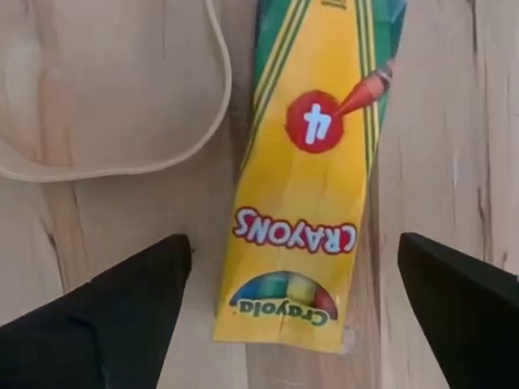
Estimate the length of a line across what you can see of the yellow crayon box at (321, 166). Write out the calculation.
True span: about 3.0 cm
Edges: (245, 157), (371, 173)
Span in the image = sqrt((371 - 245)^2 + (173 - 157)^2) = 127 px
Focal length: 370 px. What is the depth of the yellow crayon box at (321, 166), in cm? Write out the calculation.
Depth = focal length * true span / span in the image = 370 * 3.0 / 127 = 8.7 cm
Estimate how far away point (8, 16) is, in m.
0.096
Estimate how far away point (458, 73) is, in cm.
10.9
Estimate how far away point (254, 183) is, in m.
0.087
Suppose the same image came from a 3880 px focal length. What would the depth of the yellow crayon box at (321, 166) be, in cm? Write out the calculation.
Depth = focal length * true span / span in the image = 3880 * 3.0 / 127 = 91.7 cm
